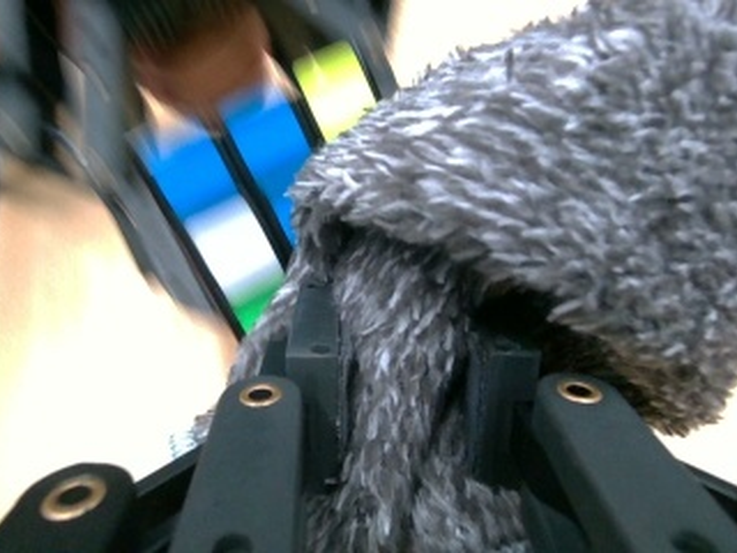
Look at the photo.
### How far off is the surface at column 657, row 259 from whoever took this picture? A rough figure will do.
7 cm

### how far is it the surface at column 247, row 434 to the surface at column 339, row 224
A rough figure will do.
4 cm

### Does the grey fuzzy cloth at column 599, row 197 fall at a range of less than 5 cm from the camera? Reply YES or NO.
NO

